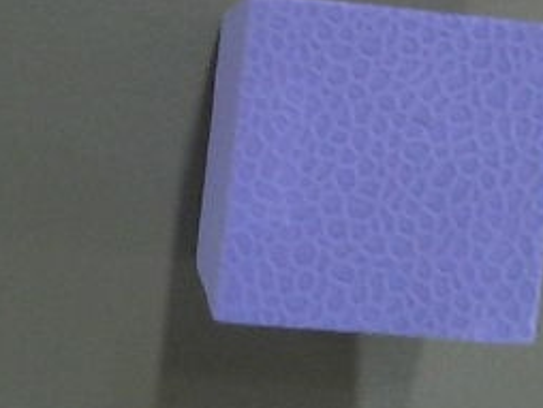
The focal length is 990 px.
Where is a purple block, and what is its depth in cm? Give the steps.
Location: (385, 137)
Edge pixels: (364, 332), (399, 9)
Apparent span = √((399 - 364)² + (332 - 9)²) = 325 px
Real span ≈ 5.9 cm
Depth = focal length · real span / apparent span = 990 · 5.9 / 325 = 18.0 cm
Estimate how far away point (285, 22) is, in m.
0.177
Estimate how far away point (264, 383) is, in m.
0.244
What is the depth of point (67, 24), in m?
0.232
